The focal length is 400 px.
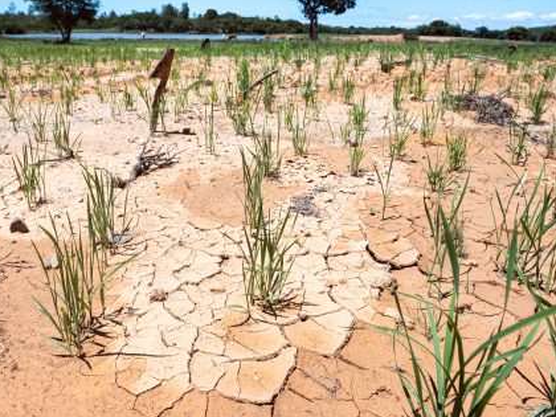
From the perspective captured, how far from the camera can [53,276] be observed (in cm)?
192

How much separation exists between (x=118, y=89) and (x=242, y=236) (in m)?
5.49

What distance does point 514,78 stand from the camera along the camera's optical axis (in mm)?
7892

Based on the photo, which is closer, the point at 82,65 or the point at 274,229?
the point at 274,229

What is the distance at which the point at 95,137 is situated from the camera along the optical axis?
4.19m

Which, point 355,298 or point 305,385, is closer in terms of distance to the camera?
point 305,385

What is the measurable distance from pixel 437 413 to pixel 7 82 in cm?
756

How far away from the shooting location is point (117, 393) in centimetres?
143

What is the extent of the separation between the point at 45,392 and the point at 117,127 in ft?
12.1

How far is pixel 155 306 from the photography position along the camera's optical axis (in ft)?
6.11

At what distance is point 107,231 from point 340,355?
1411 mm

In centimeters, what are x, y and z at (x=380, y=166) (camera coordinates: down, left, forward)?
(-39, -89, 368)

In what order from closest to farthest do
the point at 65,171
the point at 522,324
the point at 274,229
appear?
1. the point at 522,324
2. the point at 274,229
3. the point at 65,171

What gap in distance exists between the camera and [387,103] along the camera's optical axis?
6.36m

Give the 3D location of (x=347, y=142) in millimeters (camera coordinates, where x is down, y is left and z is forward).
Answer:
(-696, -699, 4220)

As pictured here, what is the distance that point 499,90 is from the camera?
7.30 metres

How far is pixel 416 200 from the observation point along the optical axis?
120 inches

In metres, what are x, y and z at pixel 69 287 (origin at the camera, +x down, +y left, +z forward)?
(0.31, 0.81, 1.53)

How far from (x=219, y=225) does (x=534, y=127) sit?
4.66 m

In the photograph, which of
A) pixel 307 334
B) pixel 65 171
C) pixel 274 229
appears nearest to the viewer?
pixel 307 334

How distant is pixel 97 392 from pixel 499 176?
3.34 meters

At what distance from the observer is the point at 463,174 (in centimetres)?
353

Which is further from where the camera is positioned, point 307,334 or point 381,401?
point 307,334
